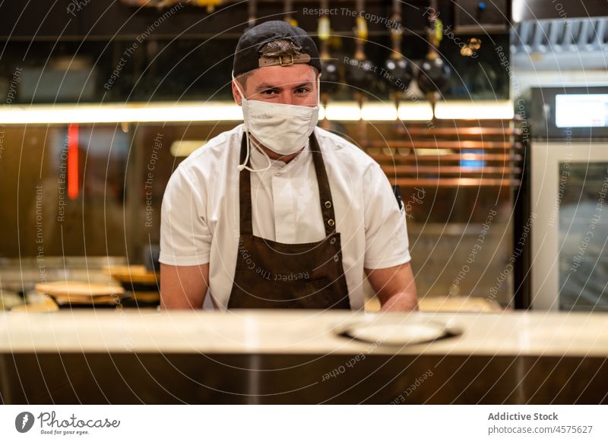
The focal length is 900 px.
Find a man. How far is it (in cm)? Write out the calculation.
Pixel: (280, 201)
Endpoints: (253, 28), (299, 306)
Size in the image = √((299 − 253)² + (306 − 28)²) = 282 px
Physical size ≈ 65.9 cm
Distance = focal length × physical size ÷ size in the image = 900 × 65.9 ÷ 282 = 210.3 cm
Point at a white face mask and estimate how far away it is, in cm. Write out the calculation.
Pixel: (277, 125)
Endpoints: (243, 120), (312, 131)
Size in the image = √((312 − 243)² + (131 − 120)²) = 70 px
Physical size ≈ 15.9 cm
Distance = focal length × physical size ÷ size in the image = 900 × 15.9 ÷ 70 = 204.4 cm
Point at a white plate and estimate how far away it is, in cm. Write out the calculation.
Pixel: (397, 332)
Endpoints: (336, 332), (459, 332)
Size in the image = 459 − 336 = 123 px
Physical size ≈ 24.8 cm
Distance = focal length × physical size ÷ size in the image = 900 × 24.8 ÷ 123 = 181.5 cm
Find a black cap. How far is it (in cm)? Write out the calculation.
Pixel: (268, 36)
Endpoints: (235, 51), (314, 42)
Size in the image = √((314 − 235)² + (51 − 42)²) = 80 px
Physical size ≈ 18.2 cm
Distance = focal length × physical size ÷ size in the image = 900 × 18.2 ÷ 80 = 204.8 cm
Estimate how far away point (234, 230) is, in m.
2.100
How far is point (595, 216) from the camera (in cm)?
237.3
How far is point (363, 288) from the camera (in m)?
2.167
